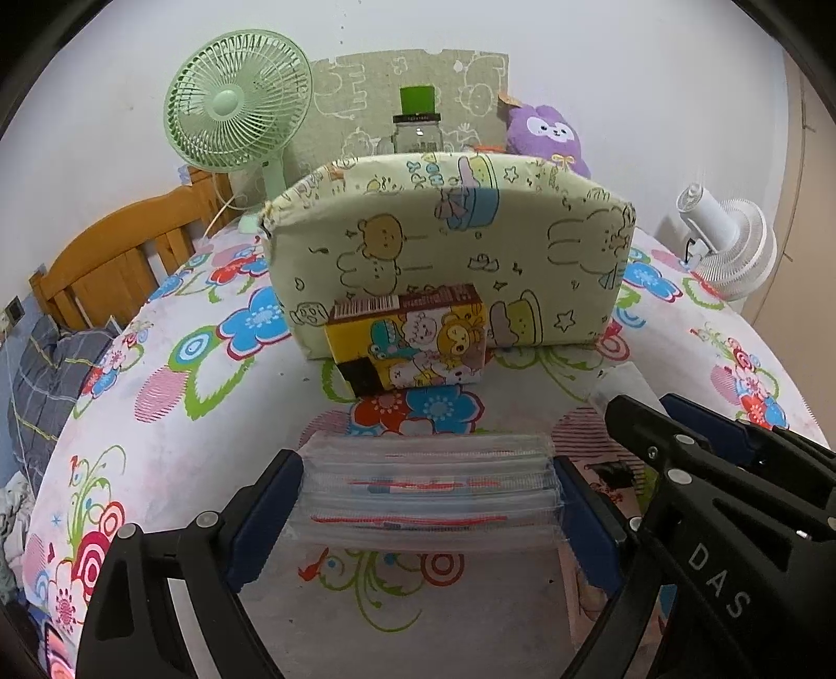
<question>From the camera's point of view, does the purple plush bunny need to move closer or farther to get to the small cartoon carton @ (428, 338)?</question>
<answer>Closer</answer>
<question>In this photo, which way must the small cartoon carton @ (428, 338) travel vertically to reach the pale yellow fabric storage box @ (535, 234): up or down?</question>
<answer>Up</answer>
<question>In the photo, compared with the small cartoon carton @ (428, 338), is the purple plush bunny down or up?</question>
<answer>Up</answer>
